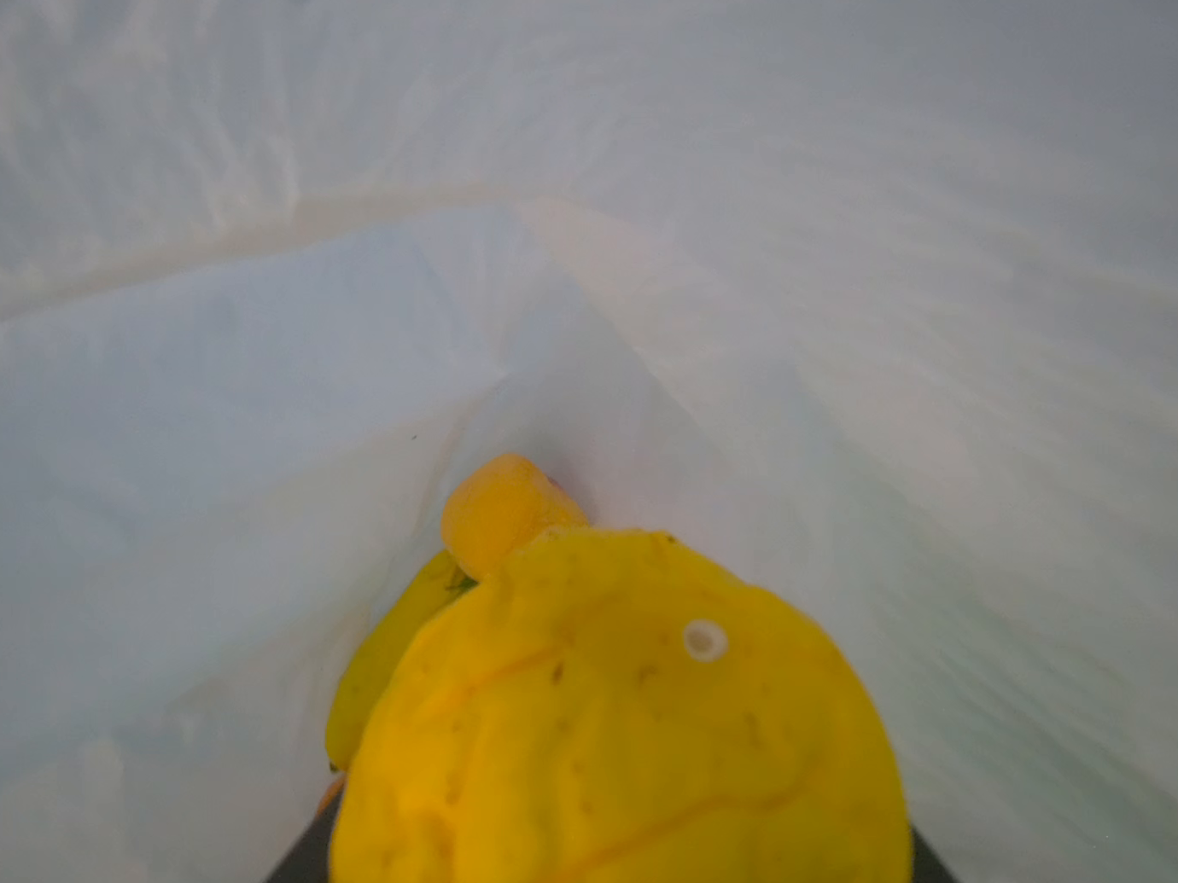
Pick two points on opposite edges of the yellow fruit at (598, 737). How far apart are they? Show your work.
Real size ≈ 6.5 cm
Edge pixels: (364, 737), (886, 737)
Apparent size = 886 − 364 = 522 px
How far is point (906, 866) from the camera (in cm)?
6.6
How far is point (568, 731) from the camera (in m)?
0.066
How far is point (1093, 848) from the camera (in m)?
0.169
